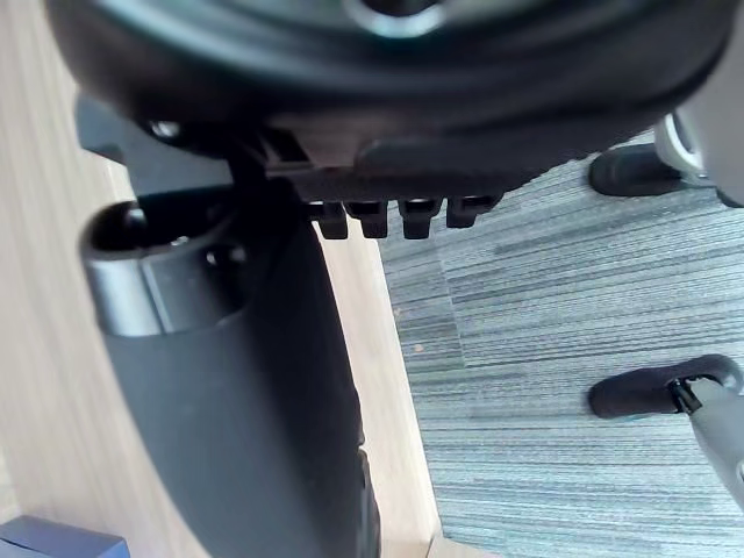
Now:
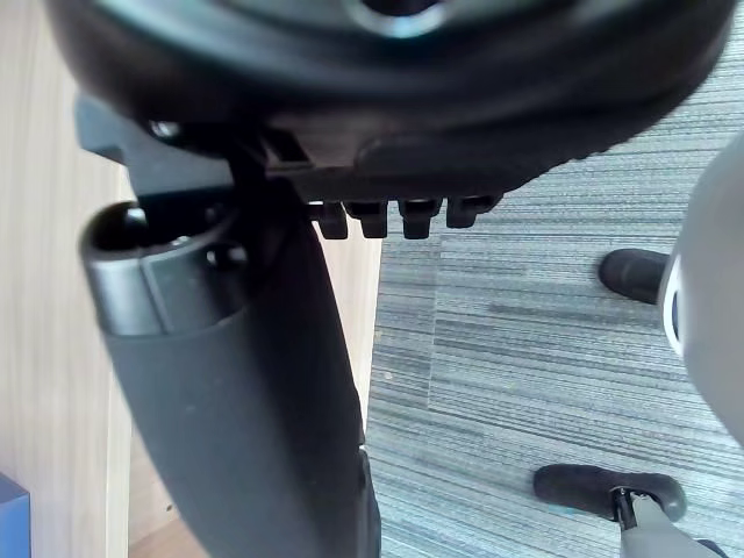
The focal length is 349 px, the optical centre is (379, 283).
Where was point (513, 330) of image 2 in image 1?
[524, 265]
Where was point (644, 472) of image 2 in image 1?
[692, 358]
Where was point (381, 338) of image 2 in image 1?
[401, 315]
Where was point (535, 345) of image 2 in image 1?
[550, 272]
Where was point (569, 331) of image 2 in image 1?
[578, 248]
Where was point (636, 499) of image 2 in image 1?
[693, 384]
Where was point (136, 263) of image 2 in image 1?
on the gripper
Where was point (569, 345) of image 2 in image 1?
[582, 261]
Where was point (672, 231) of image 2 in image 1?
hidden
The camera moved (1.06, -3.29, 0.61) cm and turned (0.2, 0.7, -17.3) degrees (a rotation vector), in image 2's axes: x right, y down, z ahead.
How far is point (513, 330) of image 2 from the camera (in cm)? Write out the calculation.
Match in image 1: (524, 265)
Lens distortion: small
Corrected for the turn = (524, 265) rotated by (-0.2, -0.7, 17.3) degrees = (518, 309)
Disparity in y = 309 - 330 = -21 px
Pixels from centre = 309 - 283 = 26 px
Depth = (focal length · move down - pixels from centre · move ahead) / disparity = (349 · (-3.29) - 26 · 0.61) / (-21) = (-1148.21 - 15.86) / (-21) = -1164.07 / (-21) = 55.4 cm
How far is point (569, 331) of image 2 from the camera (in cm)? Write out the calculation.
Match in image 1: (578, 248)
Lens distortion: small
Corrected for the turn = (578, 248) rotated by (-0.2, -0.7, 17.3) degrees = (574, 309)
Disparity in y = 309 - 331 = -22 px
Pixels from centre = 309 - 283 = 26 px
Depth = (focal length · move down - pixels from centre · move ahead) / disparity = (349 · (-3.29) - 26 · 0.61) / (-22) = (-1148.21 - 15.86) / (-22) = -1164.07 / (-22) = 52.9 cm
